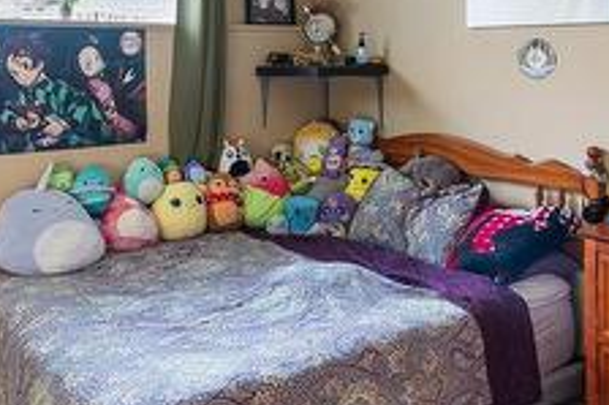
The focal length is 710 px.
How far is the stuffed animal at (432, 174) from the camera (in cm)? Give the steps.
Opposite edges: (402, 173), (463, 173)
Physical size ≈ 29.4 cm
Apparent size = 463 - 402 = 61 px
Distance = focal length * physical size / apparent size = 710 * 29.4 / 61 = 342.2 cm
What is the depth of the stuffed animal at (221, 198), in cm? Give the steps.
Opposite edges: (220, 173), (225, 230)
Physical size ≈ 28.4 cm
Apparent size = sqrt((225 - 220)^2 + (230 - 173)^2) = 57 px
Distance = focal length * physical size / apparent size = 710 * 28.4 / 57 = 353.8 cm
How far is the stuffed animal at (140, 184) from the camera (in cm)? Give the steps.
Opposite edges: (154, 160), (132, 198)
Physical size ≈ 21.3 cm
Apparent size = sqrt((154 - 132)^2 + (198 - 160)^2) = 44 px
Distance = focal length * physical size / apparent size = 710 * 21.3 / 44 = 343.7 cm
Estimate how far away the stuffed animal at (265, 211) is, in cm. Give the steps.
Opposite edges: (241, 209), (284, 209)
Physical size ≈ 21.3 cm
Apparent size = 284 - 241 = 43 px
Distance = focal length * physical size / apparent size = 710 * 21.3 / 43 = 351.7 cm
